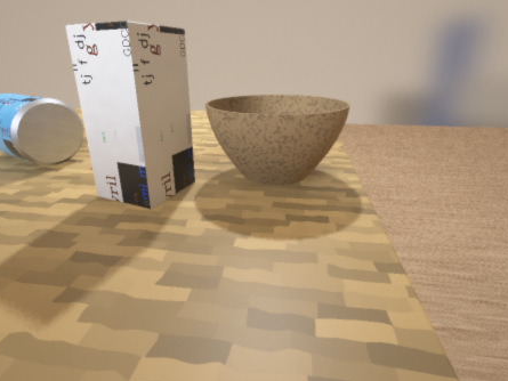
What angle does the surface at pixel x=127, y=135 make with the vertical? About 0 degrees.
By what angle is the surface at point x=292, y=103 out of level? About 79 degrees.
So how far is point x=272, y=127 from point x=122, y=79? About 11.2 cm.
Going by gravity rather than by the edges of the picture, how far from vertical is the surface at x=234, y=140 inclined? About 22 degrees.
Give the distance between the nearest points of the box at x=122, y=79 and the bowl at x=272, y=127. About 1.5 cm.
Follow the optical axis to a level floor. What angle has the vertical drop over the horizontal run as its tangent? About 24 degrees.
